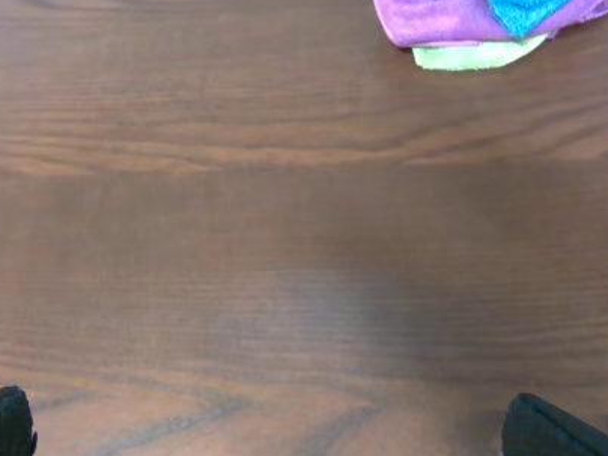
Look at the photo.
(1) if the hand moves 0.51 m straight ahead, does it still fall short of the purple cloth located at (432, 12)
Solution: No.
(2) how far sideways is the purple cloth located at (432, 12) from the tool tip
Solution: 0.134 m to the right.
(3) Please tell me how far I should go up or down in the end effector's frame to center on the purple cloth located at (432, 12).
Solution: 0.083 m up.
